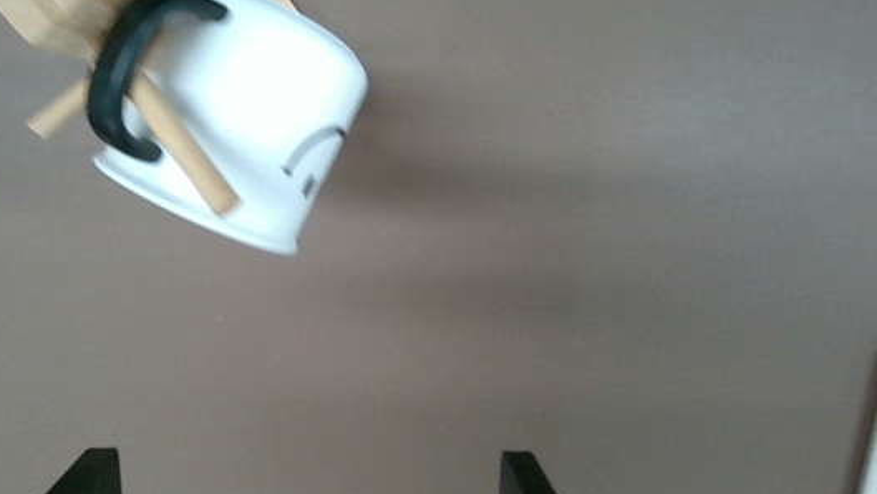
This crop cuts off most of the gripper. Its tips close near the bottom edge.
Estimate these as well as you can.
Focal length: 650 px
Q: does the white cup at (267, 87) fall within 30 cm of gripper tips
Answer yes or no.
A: yes
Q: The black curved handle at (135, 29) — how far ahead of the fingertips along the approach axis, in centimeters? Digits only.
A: 6.6
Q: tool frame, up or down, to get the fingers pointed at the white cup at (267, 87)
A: up
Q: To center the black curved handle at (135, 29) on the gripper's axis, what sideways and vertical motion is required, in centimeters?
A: left by 6.4 / up by 13.0
